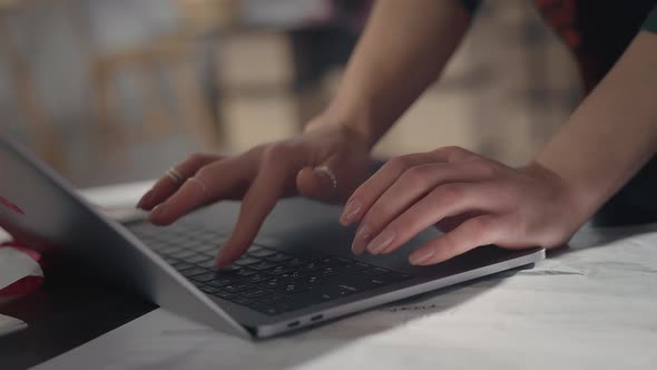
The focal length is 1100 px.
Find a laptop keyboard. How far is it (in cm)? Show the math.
Location: (262, 270)
Endpoints: (128, 227), (411, 276)
Apparent size = √((411 - 128)² + (276 - 227)²) = 287 px
Actual size ≈ 19.5 cm
Depth = focal length · actual size / apparent size = 1100 · 19.5 / 287 = 74.7 cm
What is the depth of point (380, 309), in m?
0.704
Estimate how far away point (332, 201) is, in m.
0.989
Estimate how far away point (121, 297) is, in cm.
76.4
